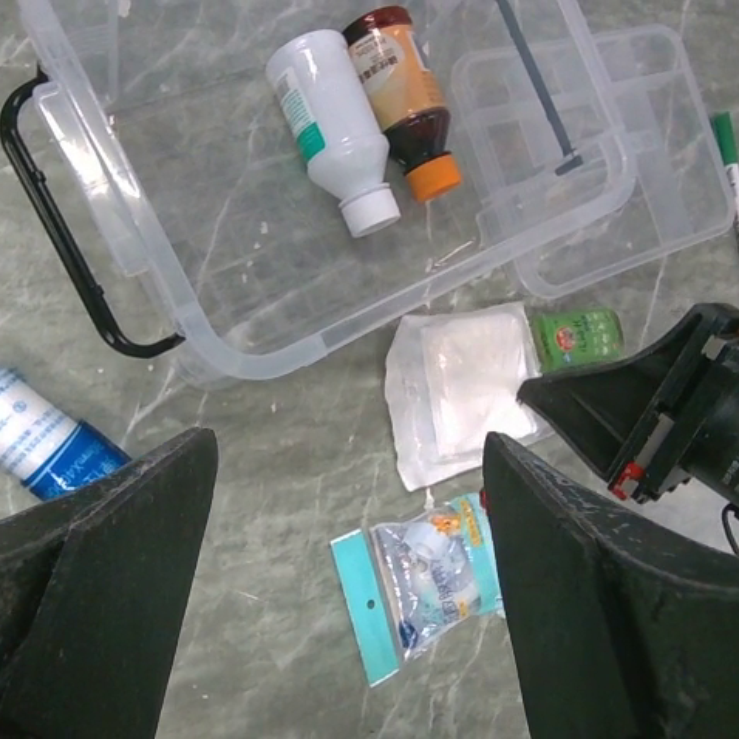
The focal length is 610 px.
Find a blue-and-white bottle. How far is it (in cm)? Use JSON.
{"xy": [27, 438], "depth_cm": 25.1}
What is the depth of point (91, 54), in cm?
30.4
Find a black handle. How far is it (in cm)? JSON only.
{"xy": [62, 232], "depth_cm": 22.7}
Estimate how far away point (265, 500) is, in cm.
31.7
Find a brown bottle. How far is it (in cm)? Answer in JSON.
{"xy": [398, 90], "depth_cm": 31.9}
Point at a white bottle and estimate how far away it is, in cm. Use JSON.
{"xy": [330, 127], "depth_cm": 30.5}
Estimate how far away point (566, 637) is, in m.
0.09
